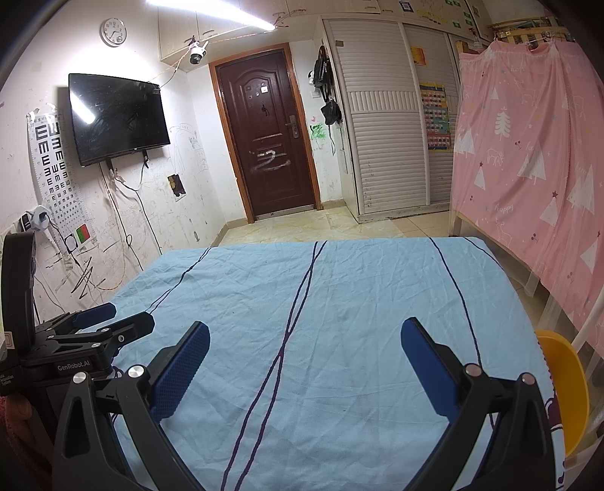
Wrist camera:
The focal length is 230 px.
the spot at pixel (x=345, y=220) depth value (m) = 2.31
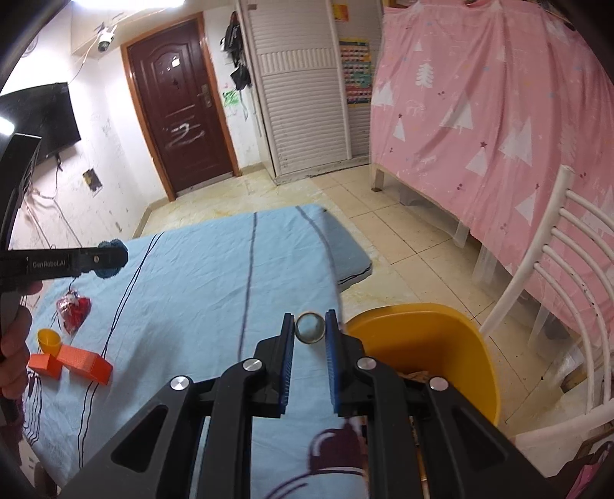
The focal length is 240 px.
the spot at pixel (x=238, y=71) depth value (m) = 1.36
